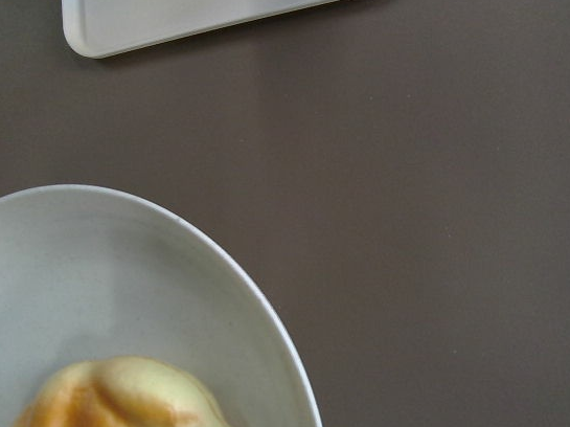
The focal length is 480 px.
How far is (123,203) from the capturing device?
0.593ft

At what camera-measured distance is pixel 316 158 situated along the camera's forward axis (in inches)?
14.19

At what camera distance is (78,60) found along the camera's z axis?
16.80 inches

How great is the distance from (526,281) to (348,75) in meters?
0.19

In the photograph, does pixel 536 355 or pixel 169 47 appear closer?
pixel 536 355

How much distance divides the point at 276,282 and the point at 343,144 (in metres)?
0.11

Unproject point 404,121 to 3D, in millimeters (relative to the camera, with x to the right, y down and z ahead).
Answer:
(85, -65, 345)

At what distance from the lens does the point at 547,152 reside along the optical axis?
0.32 m

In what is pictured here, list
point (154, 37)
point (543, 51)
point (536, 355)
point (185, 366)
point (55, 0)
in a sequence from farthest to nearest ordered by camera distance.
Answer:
1. point (55, 0)
2. point (154, 37)
3. point (543, 51)
4. point (536, 355)
5. point (185, 366)

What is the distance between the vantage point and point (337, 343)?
1.116 feet

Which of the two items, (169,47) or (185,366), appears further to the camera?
(169,47)

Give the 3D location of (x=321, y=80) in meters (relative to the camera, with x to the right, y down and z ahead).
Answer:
(0.027, -0.100, 0.364)

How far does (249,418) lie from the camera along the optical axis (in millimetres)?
170

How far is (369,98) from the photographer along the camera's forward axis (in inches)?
13.89

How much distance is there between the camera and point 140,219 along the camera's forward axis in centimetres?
18.2

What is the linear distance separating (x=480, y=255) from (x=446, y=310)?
0.04 metres

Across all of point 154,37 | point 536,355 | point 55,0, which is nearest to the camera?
point 536,355

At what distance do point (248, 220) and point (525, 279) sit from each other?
0.646ft

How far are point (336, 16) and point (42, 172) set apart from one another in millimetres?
284

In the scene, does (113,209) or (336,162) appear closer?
(113,209)

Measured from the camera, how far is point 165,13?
1.308 feet

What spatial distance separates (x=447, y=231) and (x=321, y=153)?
10.5 cm

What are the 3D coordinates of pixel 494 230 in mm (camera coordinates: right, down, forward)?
(140, 12, 323)
